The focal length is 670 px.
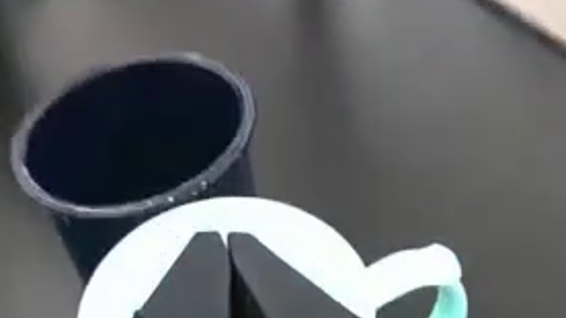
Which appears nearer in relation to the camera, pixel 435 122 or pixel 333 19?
pixel 435 122

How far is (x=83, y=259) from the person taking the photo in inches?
9.65

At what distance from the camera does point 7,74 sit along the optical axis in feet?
1.486

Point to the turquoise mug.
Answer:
(117, 288)

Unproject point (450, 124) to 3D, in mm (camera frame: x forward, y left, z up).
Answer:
(376, -87, 19)

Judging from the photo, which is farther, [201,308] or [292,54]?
[292,54]

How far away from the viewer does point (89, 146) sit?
30.2 centimetres

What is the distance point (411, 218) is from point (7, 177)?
227mm

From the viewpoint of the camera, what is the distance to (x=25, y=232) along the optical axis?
340mm

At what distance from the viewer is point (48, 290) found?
0.311 meters

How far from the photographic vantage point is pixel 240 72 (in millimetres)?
428

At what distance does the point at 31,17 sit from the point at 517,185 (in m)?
0.377

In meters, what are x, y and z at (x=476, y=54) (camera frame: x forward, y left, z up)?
(0.418, -0.112, 0.062)

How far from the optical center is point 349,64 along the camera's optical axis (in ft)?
1.389

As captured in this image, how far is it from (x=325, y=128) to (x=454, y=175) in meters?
0.074

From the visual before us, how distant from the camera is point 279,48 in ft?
1.451

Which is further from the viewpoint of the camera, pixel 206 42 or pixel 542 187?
pixel 206 42

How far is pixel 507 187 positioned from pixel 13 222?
0.253 m
